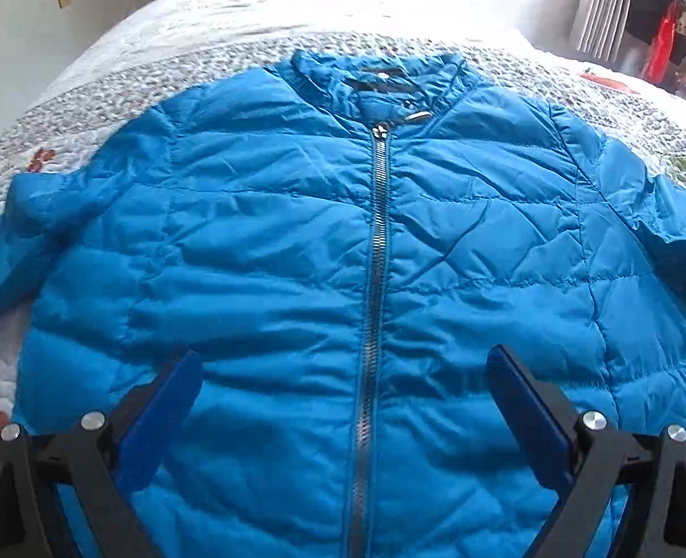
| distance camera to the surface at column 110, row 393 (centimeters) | 14.1 |
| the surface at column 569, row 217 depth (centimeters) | 19.2 |
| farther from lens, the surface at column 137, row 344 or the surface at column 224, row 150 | surface at column 224, row 150 |
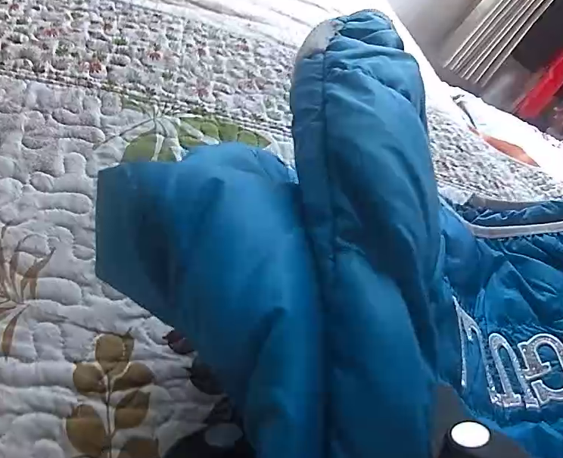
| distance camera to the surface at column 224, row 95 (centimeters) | 41.7 |
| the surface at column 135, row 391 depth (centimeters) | 22.6 |
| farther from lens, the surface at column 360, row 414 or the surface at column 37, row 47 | surface at column 37, row 47 |
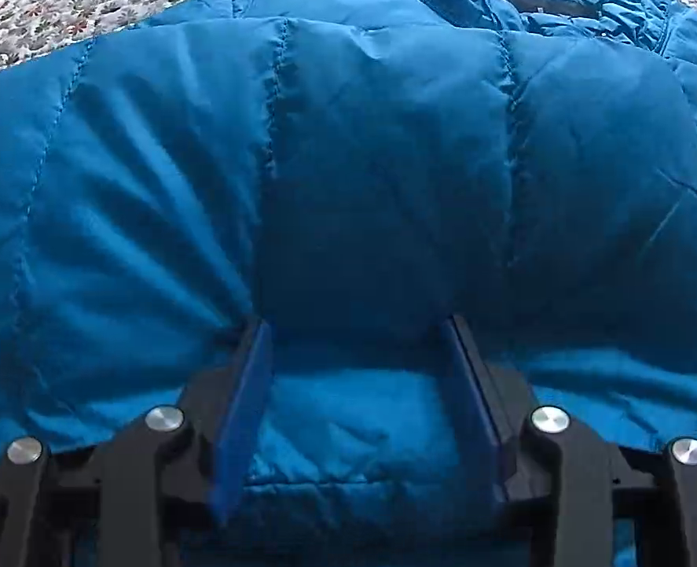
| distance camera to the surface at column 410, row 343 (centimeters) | 12.1 |
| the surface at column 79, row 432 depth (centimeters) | 9.7 |
